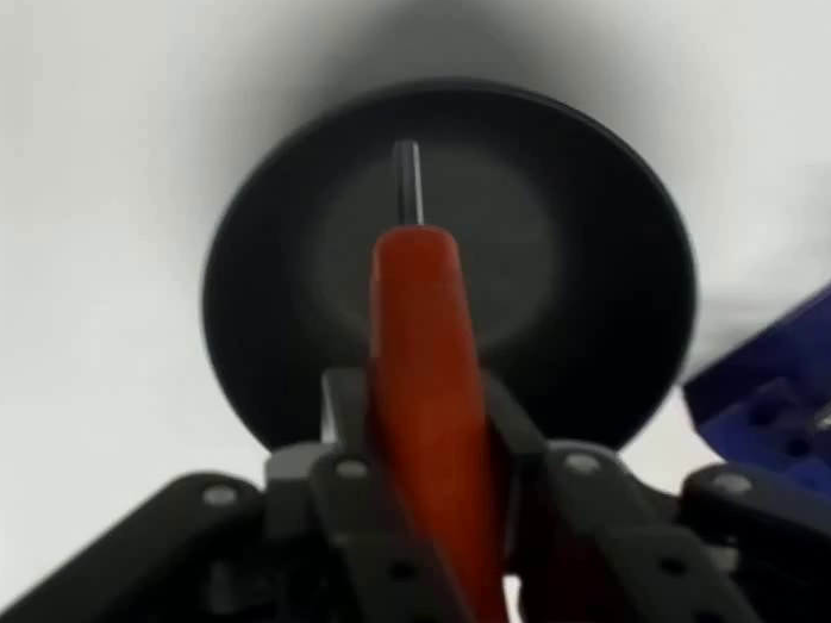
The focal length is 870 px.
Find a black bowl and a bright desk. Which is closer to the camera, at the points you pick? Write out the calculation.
Black bowl: pixel (620, 274), depth ~ 32.3 cm
Bright desk: pixel (55, 251), depth ~ 40.6 cm
Depths: 32.3 < 40.6
Closer: black bowl
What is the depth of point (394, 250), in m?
0.17
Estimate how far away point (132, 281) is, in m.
0.41
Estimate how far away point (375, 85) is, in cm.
33.7
